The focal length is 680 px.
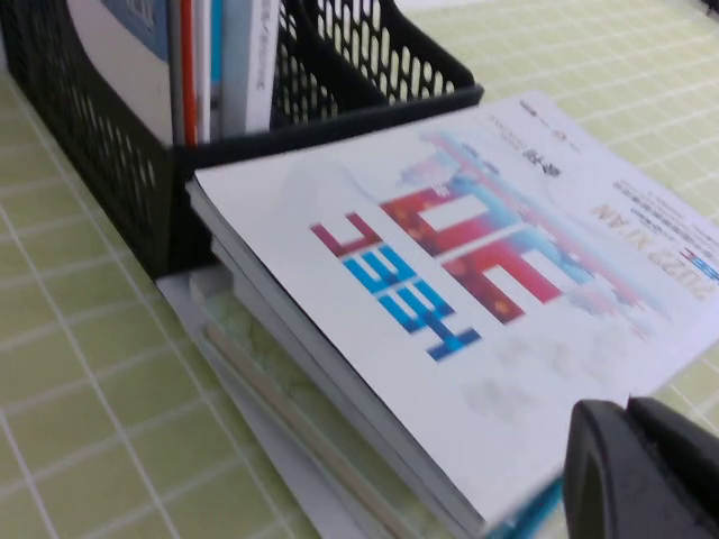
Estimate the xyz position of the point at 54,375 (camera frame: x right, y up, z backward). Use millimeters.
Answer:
(-172, -55, -386)

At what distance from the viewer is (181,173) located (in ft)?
1.231

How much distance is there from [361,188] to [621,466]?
315mm

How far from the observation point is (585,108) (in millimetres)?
763

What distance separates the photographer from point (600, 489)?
0.094 metres

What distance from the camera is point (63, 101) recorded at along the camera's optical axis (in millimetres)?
477

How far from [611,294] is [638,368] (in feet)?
0.170

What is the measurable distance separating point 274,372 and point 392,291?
7.6 centimetres

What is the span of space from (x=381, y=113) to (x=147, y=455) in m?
0.253

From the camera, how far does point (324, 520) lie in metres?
0.351

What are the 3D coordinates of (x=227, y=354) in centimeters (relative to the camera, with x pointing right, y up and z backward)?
(-7.3, -4.3, -37.4)

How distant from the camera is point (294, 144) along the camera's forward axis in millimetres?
411

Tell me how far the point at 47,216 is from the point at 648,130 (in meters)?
0.616

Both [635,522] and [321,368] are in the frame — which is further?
[321,368]

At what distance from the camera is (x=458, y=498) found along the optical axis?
0.889ft

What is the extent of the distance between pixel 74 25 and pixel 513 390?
32.4 cm

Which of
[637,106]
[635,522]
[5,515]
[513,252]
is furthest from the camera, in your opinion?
[637,106]

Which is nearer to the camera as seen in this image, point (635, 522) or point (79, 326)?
point (635, 522)

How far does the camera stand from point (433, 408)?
294mm

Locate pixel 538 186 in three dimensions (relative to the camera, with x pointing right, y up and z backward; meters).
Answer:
(0.114, 0.058, -0.441)

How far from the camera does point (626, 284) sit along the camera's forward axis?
38.8 cm

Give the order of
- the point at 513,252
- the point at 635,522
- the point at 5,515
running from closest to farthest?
the point at 635,522
the point at 5,515
the point at 513,252

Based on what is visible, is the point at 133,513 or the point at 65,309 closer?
the point at 133,513
